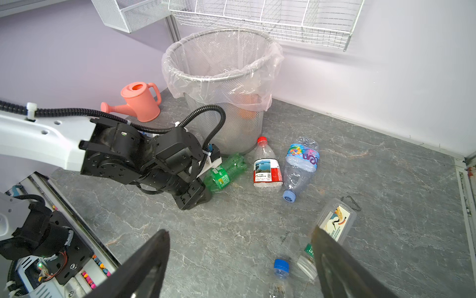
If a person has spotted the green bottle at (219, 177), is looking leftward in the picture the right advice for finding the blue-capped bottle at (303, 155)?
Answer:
No.
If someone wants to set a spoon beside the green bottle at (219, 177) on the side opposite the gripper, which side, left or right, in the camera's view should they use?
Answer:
Left.
